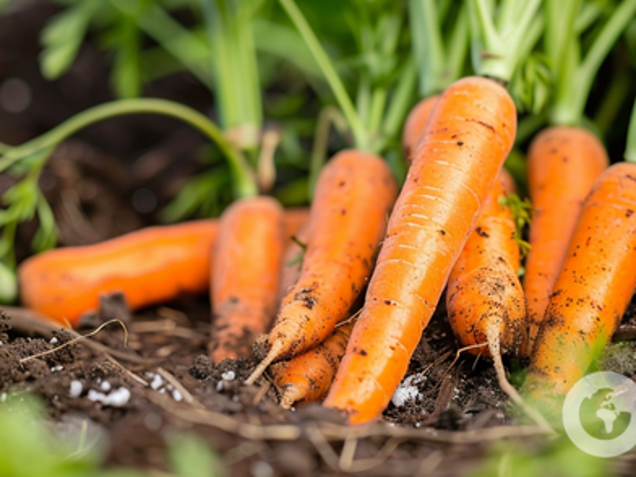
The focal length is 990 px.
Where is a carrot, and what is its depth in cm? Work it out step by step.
Position in the image: (425, 240)
Endpoints: (351, 419), (490, 81)
Apparent size = √((490 − 351)² + (419 − 81)²) = 365 px
True size ≈ 14.1 cm
Distance from the camera = focal length × true size / apparent size = 990 × 14.1 / 365 = 38.2 cm
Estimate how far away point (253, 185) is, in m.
0.497
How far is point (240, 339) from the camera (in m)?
0.416
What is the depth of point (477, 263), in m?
0.393
